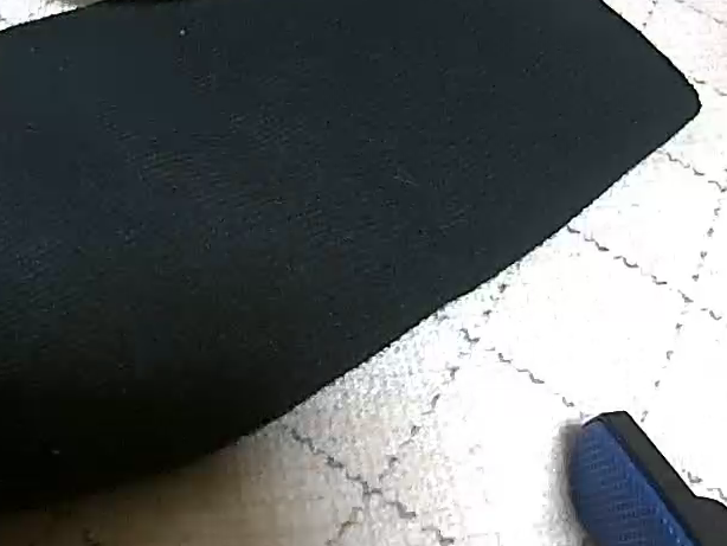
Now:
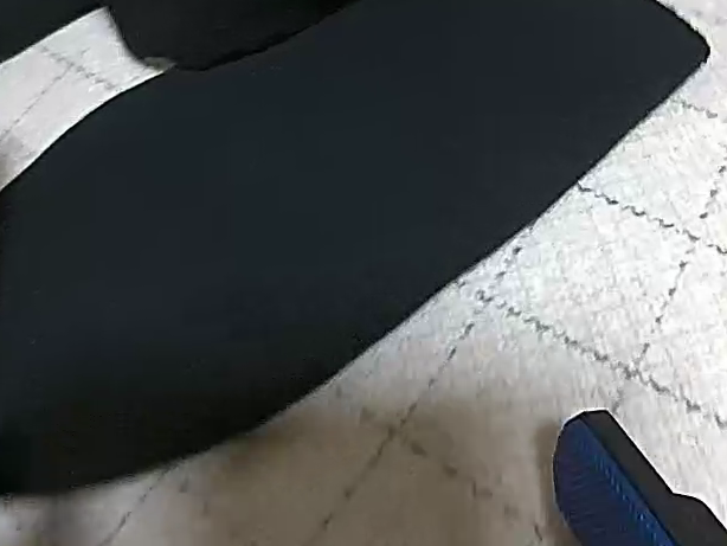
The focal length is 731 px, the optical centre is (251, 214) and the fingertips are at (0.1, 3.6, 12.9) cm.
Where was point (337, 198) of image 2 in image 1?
[302, 193]
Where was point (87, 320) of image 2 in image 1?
out of view
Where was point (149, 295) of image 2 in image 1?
[54, 269]
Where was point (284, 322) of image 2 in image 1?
[234, 333]
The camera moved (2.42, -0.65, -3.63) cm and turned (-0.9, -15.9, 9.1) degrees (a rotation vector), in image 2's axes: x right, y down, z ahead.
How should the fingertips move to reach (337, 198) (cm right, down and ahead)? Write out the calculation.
In image 1: (302, 193)
Lens distortion: small
Corrected for the turn = (302, 193) rotated by (0.9, 15.9, -9.1) degrees = (509, 155)
Parallax in x = 509 - 337 = 172 px
Pixels from centre = 509 - 251 = 258 px
Depth = (focal length * move right - pixels from centre * move ahead) / parallax = (731 * 2.42 - 258 * (-3.63)) / 172 = (1769.02 - (-936.54)) / 172 = 2705.56 / 172 = 15.7 cm
Right of the camera = (x - centre x) * depth / focal length = (337 - 251) * 15.7 / 731 = 1.8 cm
Down from the camera = (y - centre y) * depth / focal length = (198 - 214) * 15.7 / 731 = -0.3 cm
Offset = (right, down, depth) - fingertips = (1.8, -0.3, 15.7) - (0.1, 3.6, 12.9) = (1.7, -3.9, 2.8) cm
Between the fingers? no
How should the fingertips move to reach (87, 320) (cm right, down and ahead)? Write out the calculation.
In image 1: out of view, so can't triangulate
Depth ~ 15.9 cm
Right of the camera ~ -3.7 cm
Down from the camera ~ 2.4 cm
Offset = (right, down, depth) - fingertips = (-3.7, 2.4, 15.9) - (0.1, 3.6, 12.9) = (-3.8, -1.2, 3.0) cm
Between the fingers? no
